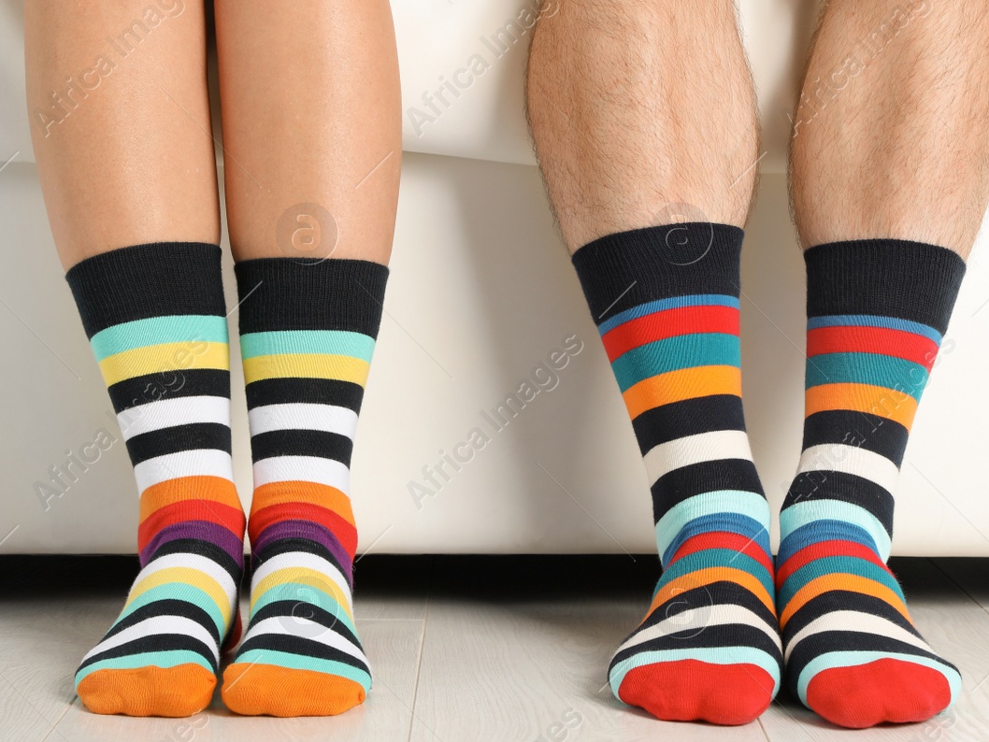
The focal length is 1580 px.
- length of the black sock cuff at (658, 265): 9.9 centimeters
- the red sock toe at (698, 692) end-to-end length: 8.5 centimeters
